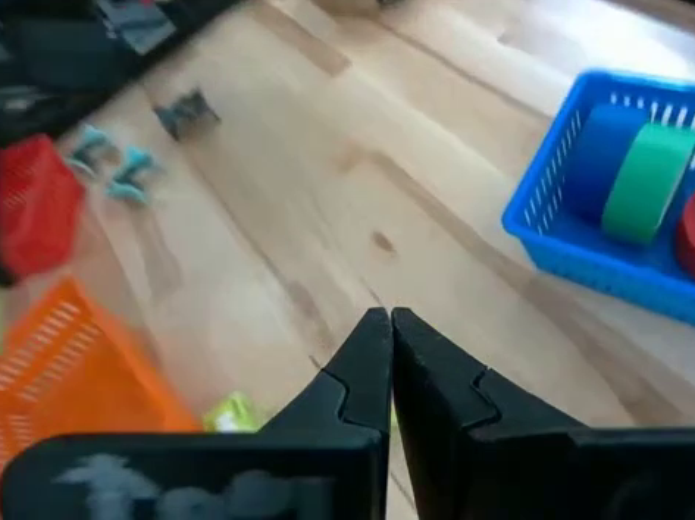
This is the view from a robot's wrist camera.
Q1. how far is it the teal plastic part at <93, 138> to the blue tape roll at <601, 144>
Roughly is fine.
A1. 450 mm

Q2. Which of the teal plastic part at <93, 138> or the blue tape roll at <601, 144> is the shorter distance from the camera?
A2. the blue tape roll

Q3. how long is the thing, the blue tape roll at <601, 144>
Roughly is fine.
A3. 59 mm

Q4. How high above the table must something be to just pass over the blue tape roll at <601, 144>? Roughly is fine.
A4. 65 mm

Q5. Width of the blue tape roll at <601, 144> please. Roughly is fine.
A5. 24 mm

